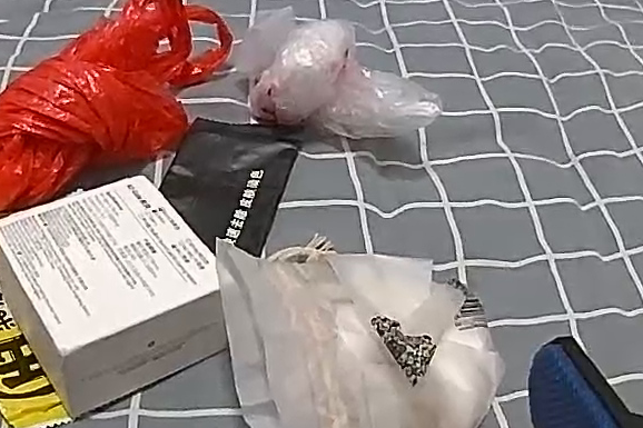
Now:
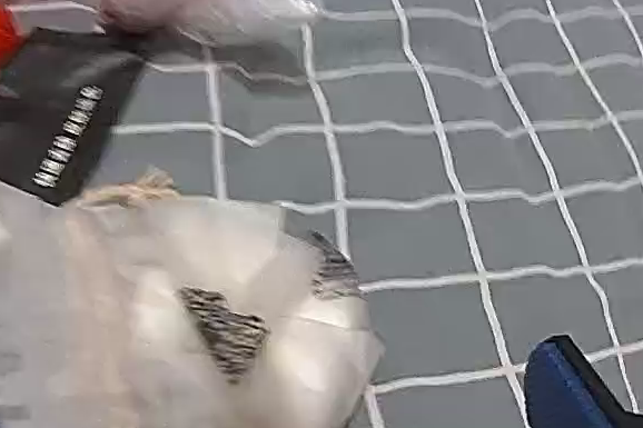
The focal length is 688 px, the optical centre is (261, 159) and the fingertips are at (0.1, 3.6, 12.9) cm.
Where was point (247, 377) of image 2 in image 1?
[422, 379]
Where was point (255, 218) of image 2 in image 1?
[411, 269]
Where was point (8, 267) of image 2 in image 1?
[239, 302]
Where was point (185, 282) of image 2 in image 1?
[373, 313]
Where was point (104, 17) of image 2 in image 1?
[258, 111]
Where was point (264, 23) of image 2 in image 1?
[397, 120]
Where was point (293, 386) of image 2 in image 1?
[451, 388]
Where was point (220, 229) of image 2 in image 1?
[387, 277]
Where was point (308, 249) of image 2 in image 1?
[451, 292]
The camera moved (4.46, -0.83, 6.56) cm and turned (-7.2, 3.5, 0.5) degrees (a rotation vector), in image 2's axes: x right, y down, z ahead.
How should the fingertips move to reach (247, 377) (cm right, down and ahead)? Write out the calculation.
Match in image 1: (422, 379)
Lens distortion: too large to triangulate
Depth by eye: about 16.6 cm
Right of the camera = (x - centre x) * depth / focal length = (247 - 261) * 16.6 / 688 = -0.3 cm
Down from the camera = (y - centre y) * depth / focal length = (377 - 159) * 16.6 / 688 = 5.3 cm
Offset = (right, down, depth) - fingertips = (-0.3, 5.3, 16.6) - (0.1, 3.6, 12.9) = (-0.4, 1.7, 3.7) cm
Would closing now pinch that exact spot? no
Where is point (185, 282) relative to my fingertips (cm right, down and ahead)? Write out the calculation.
Match in image 1: (373, 313)
Lens distortion: small
With the camera's turn undone = (373, 313) rotated by (7.2, -3.5, -0.5) degrees = (329, 223)
Disparity in x = 329 - 185 = 144 px
Pixels from centre = 329 - 261 = 68 px
Depth = (focal length * move right - pixels from centre * move ahead) / disparity = (688 * 4.46 - 68 * 6.56) / 144 = (3068.48 - 446.08) / 144 = 2622.4 / 144 = 18.2 cm
Right of the camera = (x - centre x) * depth / focal length = (185 - 261) * 18.2 / 688 = -2.0 cm
Down from the camera = (y - centre y) * depth / focal length = (282 - 159) * 18.2 / 688 = 3.3 cm
Offset = (right, down, depth) - fingertips = (-2.0, 3.3, 18.2) - (0.1, 3.6, 12.9) = (-2.1, -0.3, 5.3) cm
Would closing now pinch that exact spot? no
